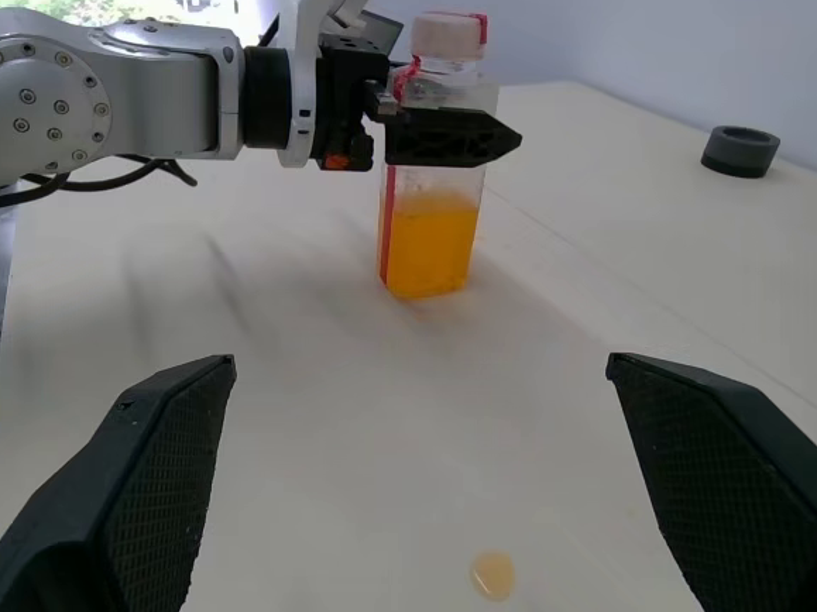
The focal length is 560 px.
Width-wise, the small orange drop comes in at 0.6 inches.
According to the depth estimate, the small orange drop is 7.9 inches from the camera.
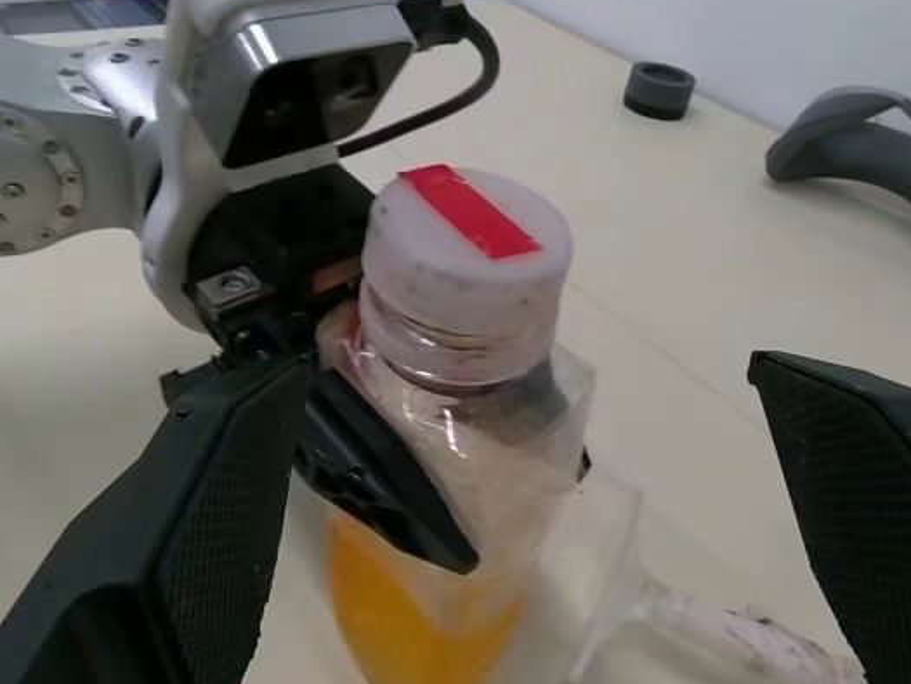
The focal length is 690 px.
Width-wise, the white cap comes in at 1.4 inches.
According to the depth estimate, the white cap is 4.5 inches from the camera.
